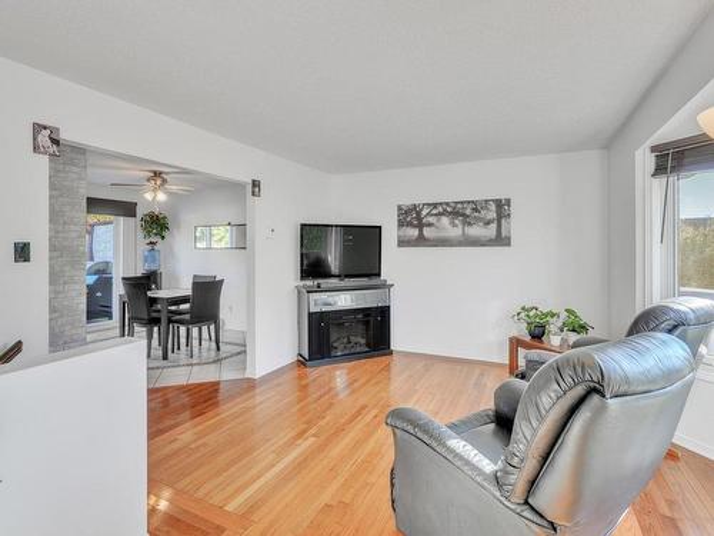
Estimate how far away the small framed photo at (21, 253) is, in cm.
207.6
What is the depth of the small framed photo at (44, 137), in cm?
218.2
